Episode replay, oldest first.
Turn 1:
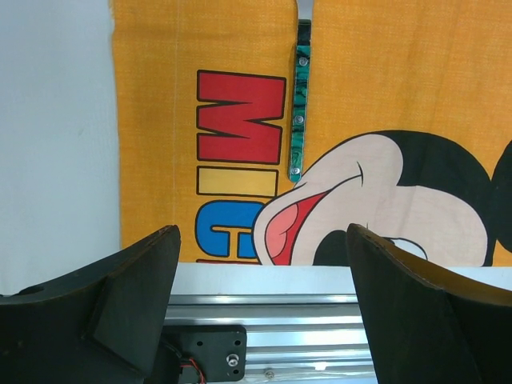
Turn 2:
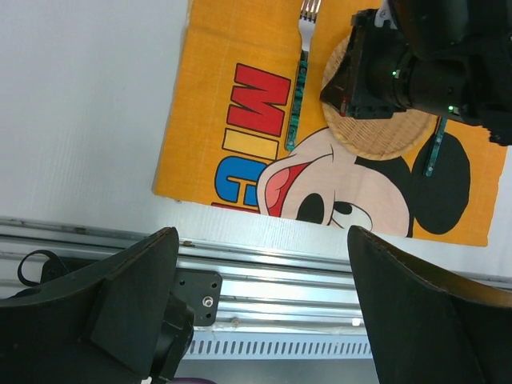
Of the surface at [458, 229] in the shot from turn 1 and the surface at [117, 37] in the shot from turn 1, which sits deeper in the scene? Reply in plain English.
It's the surface at [458, 229] in the shot from turn 1.
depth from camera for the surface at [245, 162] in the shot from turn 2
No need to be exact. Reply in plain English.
The camera is 40 centimeters from the surface at [245, 162] in the shot from turn 2.
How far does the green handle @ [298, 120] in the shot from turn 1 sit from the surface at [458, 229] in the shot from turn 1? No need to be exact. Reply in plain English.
I'd say 21 centimeters.
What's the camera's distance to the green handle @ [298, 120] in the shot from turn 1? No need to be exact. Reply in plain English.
Looks like 27 centimeters.
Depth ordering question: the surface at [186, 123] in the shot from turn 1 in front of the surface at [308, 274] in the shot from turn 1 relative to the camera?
yes
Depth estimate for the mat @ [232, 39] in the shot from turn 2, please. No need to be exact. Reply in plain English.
I'd say 37 centimeters.
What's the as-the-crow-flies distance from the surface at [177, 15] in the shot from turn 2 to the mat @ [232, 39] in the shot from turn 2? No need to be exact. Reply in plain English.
I'd say 7 centimeters.
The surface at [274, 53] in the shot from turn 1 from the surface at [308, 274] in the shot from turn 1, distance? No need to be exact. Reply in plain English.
approx 22 centimeters
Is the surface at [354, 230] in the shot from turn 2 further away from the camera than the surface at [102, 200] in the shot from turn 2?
no
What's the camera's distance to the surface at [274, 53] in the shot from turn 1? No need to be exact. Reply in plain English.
The camera is 26 centimeters from the surface at [274, 53] in the shot from turn 1.
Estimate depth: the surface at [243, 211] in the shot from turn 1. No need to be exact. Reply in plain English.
The camera is 30 centimeters from the surface at [243, 211] in the shot from turn 1.
